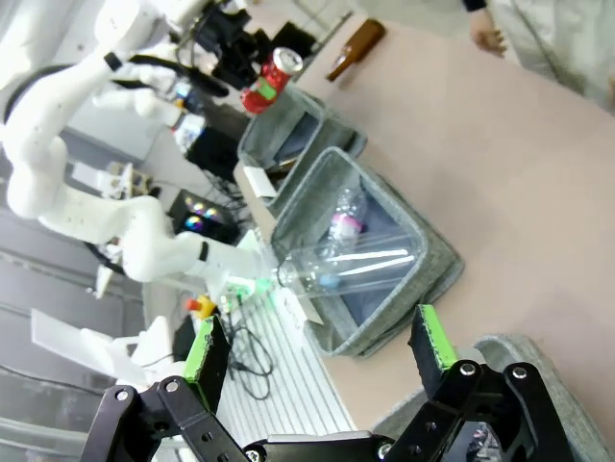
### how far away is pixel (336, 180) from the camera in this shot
68.2 cm.

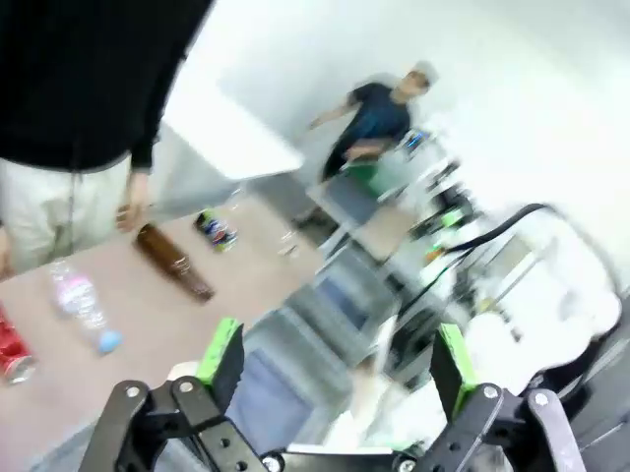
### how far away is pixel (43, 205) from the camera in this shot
54.5 cm.

